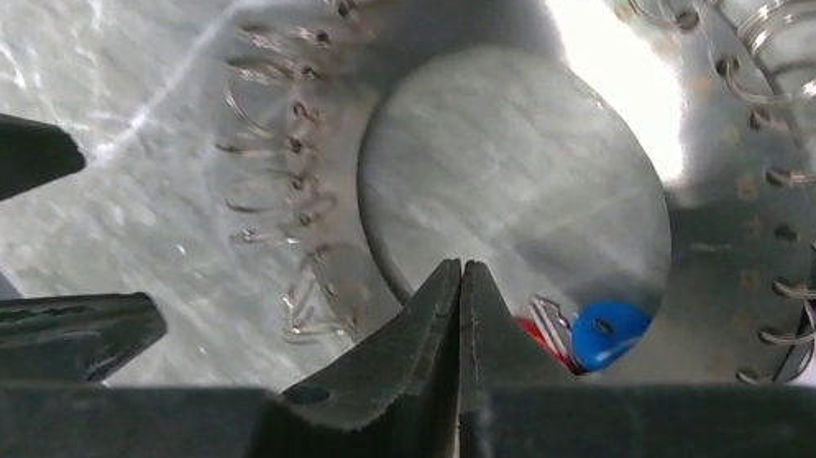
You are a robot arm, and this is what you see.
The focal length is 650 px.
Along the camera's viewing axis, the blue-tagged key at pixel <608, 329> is 16 cm out.
